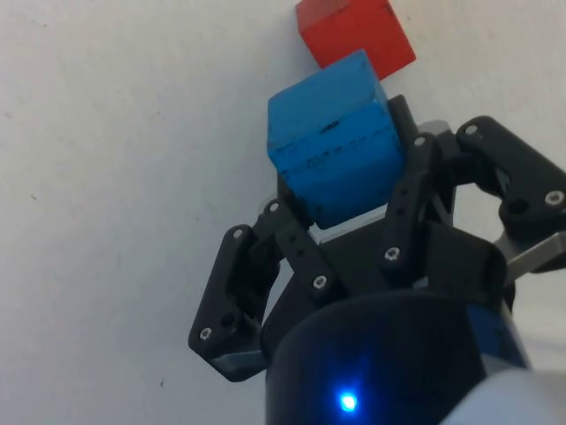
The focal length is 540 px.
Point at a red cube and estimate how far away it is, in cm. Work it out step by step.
Position in the image: (355, 33)
Edges: (302, 39), (408, 39)
Apparent size = 408 − 302 = 106 px
Real size ≈ 5.8 cm
Distance from the camera = focal length × real size / apparent size = 540 × 5.8 / 106 = 29.5 cm
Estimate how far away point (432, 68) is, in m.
0.361
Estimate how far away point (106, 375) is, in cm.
55.9
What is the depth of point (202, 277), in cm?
47.6
